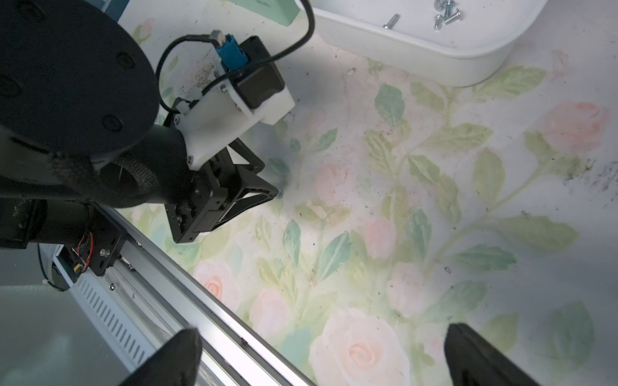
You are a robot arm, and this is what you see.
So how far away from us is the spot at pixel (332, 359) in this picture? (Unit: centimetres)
Around 25.7 centimetres.

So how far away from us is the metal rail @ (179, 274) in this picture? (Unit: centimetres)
Around 35.2 centimetres.

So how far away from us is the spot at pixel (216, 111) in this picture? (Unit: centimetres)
Around 17.9 centimetres.

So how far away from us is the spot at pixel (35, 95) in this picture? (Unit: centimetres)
Around 9.2 centimetres.

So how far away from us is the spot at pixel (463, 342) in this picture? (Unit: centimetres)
Around 8.3 centimetres.

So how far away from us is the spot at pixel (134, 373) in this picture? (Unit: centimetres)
Around 7.4 centimetres.

